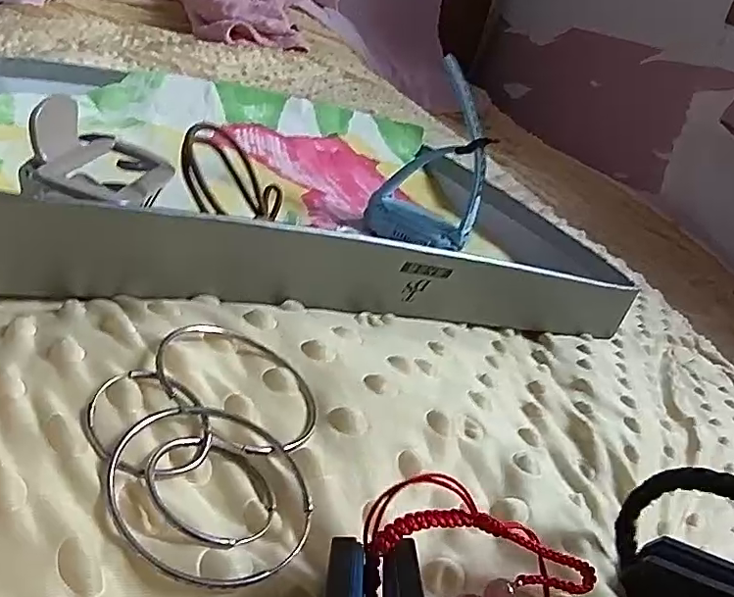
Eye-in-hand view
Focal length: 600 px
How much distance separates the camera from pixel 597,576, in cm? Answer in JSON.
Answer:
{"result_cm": 14.2}
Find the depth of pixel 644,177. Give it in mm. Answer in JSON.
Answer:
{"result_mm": 1285}
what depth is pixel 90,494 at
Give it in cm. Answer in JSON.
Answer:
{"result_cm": 10.6}
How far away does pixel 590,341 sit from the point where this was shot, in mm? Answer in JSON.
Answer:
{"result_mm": 300}
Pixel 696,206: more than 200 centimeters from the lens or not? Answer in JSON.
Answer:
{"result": false}
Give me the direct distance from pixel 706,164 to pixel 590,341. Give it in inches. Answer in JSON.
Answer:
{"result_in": 42.6}
